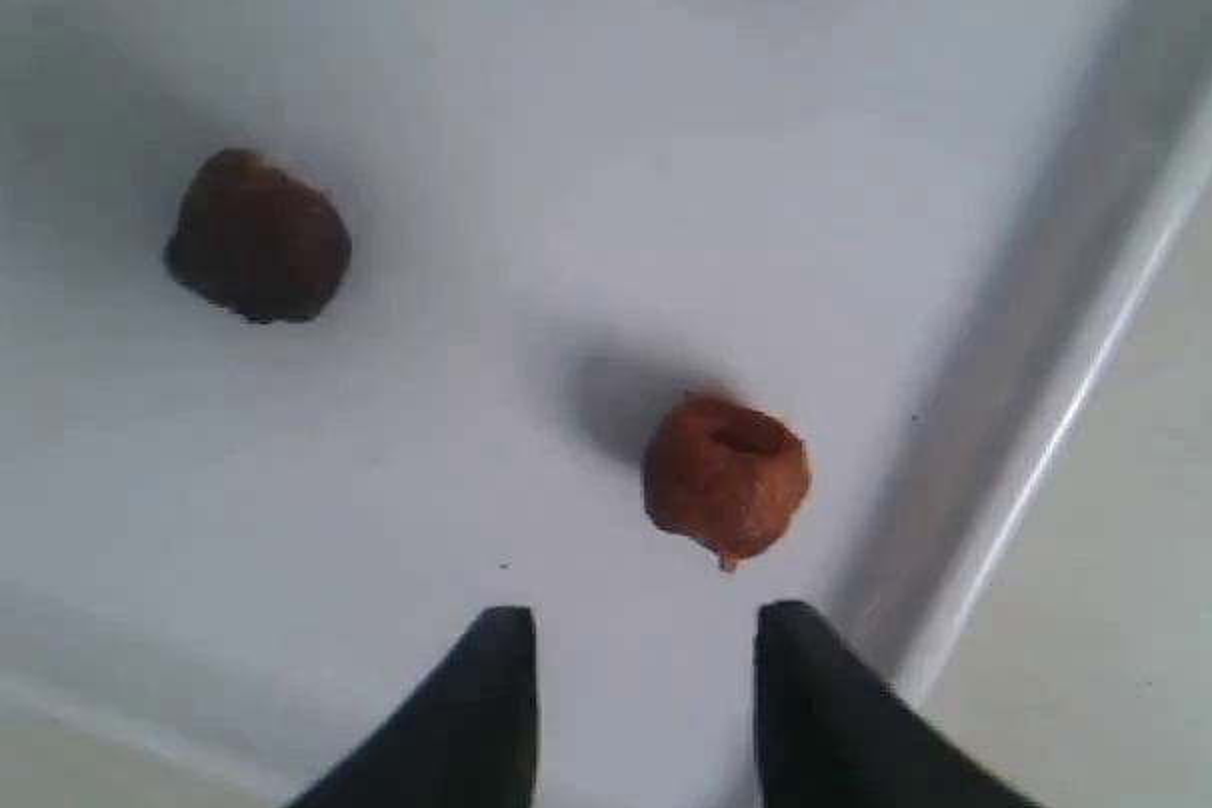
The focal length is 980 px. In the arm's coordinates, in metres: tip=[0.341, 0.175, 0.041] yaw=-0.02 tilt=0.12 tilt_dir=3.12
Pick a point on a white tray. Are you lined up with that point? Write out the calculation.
White tray: at (877, 197)
Where the gripper would land: (673, 532)
Error right in the image ≈ 0.028 m
Error up in the image ≈ 0.052 m
Image right, in the arm's axes = (cos(yaw), sin(yaw)) = (cos(-0.02), sin(-0.02)) = (1.000, -0.020)
Image up, in the arm's axes = (-sin(yaw), cos(yaw)) = (0.020, 1.000)
Move = error right × image right + error up × image up = 0.028 × (1.000, -0.020) + 0.052 × (0.020, 1.000) = (0.029, 0.051) m
Target = tip + move = (0.341, 0.175) + (0.029, 0.051) = (0.370, 0.226) m
Distance to move = √(0.029² + 0.051²) = 0.059 m
Lined up (within 0.02 m)? 0.059 ≥ 0.02, so no
